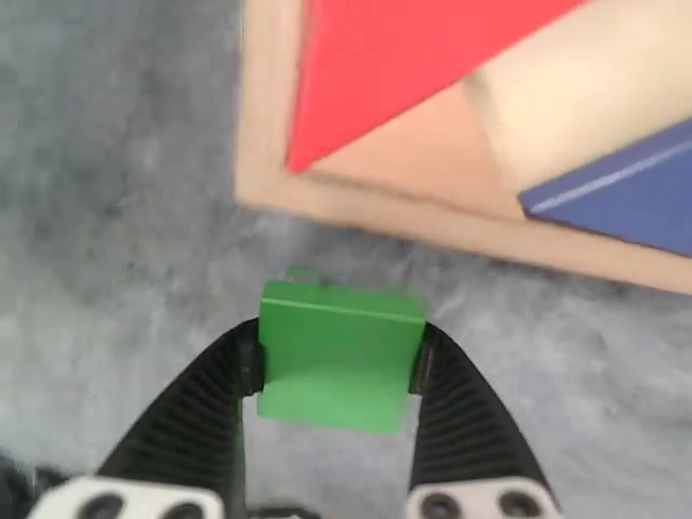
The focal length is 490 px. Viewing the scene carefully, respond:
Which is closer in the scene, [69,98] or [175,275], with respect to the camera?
[69,98]

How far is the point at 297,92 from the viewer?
0.090 meters

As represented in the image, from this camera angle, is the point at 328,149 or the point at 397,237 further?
the point at 397,237

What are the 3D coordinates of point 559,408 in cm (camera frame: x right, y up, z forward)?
(6.7, -4.9, 16.2)

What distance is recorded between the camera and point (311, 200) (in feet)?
0.345

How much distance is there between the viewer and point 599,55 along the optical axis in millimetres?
89

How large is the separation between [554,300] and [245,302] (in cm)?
8.5

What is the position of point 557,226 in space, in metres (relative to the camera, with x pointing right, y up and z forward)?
(0.045, 0.007, 0.108)

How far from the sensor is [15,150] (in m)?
0.111

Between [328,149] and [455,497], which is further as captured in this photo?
[328,149]

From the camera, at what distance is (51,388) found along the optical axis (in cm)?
16.2

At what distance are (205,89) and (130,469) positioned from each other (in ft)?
0.237

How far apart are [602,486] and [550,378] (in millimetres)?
73

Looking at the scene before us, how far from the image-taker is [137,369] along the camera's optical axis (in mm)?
155

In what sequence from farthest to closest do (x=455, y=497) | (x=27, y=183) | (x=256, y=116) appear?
(x=27, y=183)
(x=256, y=116)
(x=455, y=497)

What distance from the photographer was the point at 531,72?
0.300 feet

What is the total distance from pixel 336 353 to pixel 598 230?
0.067 meters

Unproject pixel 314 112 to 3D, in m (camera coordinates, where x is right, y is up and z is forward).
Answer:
(-0.008, 0.027, 0.091)

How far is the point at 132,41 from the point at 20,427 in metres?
0.153

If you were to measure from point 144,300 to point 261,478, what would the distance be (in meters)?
0.098

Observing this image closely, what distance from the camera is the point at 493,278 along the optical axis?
0.423 ft

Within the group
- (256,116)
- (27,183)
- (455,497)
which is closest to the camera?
(455,497)

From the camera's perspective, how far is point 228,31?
0.093 metres
